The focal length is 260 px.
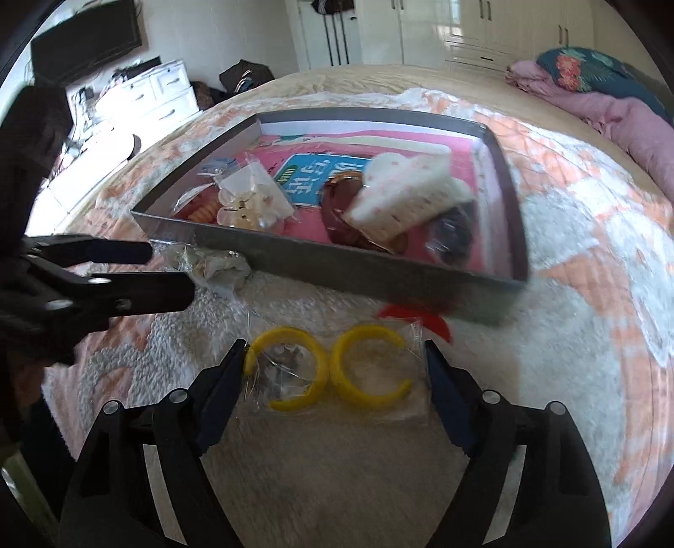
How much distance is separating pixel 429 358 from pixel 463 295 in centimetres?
3.6

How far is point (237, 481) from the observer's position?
0.259ft

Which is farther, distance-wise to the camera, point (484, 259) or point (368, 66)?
point (368, 66)

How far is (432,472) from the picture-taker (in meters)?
0.077

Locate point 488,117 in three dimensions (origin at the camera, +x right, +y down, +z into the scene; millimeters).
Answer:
(211, -219, 258)

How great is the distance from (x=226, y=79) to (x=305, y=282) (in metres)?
2.414

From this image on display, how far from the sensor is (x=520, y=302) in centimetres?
12.1

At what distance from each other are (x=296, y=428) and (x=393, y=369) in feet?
0.161

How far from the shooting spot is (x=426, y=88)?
1.780ft

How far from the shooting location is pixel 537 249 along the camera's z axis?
0.142 meters

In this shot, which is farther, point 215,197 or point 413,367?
point 215,197

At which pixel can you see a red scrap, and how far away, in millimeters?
(410, 315), 132 millimeters

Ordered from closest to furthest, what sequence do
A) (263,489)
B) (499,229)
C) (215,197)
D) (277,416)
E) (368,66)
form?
1. (263,489)
2. (277,416)
3. (499,229)
4. (215,197)
5. (368,66)

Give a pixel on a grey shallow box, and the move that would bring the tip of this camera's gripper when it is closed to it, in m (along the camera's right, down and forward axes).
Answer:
(320,261), offset (-0.008, -0.044, 0.000)

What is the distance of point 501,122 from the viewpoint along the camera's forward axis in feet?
0.859

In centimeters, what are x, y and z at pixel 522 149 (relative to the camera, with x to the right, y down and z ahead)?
(23.4, -16.0, 23.0)

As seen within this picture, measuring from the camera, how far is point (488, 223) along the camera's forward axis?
0.167 meters

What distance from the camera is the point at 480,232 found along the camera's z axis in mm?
163

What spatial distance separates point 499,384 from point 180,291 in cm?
15.3
